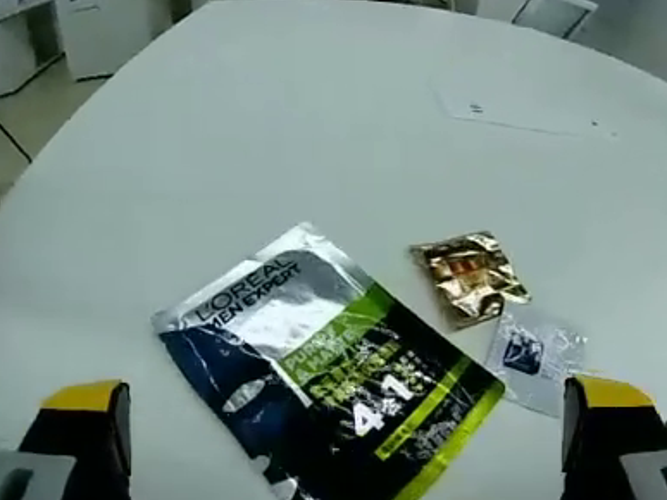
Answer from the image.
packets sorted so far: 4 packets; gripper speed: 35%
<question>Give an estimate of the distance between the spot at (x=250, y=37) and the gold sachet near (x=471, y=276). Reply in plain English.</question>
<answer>Going straight from the spot at (x=250, y=37) to the gold sachet near (x=471, y=276) covers 51.4 cm.</answer>
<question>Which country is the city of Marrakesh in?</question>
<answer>Marrakesh is in Morocco.</answer>
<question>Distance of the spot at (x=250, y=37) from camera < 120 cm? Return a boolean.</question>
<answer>True</answer>
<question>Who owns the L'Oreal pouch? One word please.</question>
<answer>Unknown</answer>
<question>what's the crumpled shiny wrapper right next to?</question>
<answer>It's next to a small clear plastic packet with a dark mark on it.</answer>
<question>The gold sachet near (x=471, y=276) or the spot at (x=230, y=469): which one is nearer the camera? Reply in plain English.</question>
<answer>Weighing the gold sachet near (x=471, y=276) against the spot at (x=230, y=469) for camera distance, the nearer is the spot at (x=230, y=469).</answer>
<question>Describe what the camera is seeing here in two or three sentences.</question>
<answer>A few packets are lying on a large white table: a big L'Oreal Men Expert pouch, a crumpled gold wrapper and a small clear packet. Two gripper tips with yellow tops show at the bottom corners. Parts of the floor and some pale furniture are visible past the table's edge.</answer>
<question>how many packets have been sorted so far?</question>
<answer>4 packets have been sorted so far.</answer>
